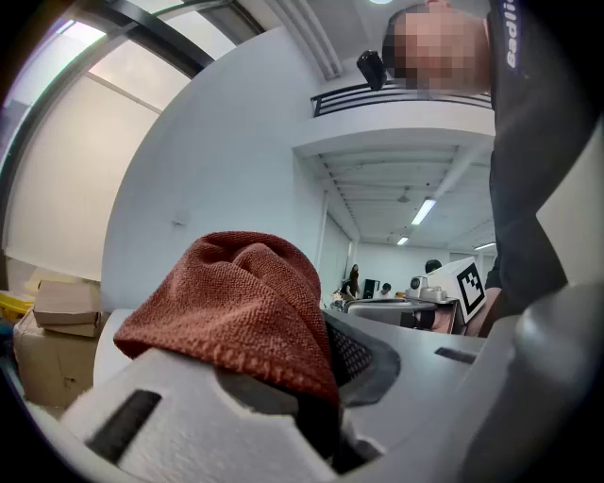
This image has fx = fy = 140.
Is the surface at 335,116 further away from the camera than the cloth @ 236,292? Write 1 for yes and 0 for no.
1
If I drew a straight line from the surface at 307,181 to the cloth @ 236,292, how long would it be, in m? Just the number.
1.91
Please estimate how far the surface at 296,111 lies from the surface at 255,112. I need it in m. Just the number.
0.79
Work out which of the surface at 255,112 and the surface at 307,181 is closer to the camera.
surface at 255,112
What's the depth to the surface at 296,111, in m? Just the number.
1.43
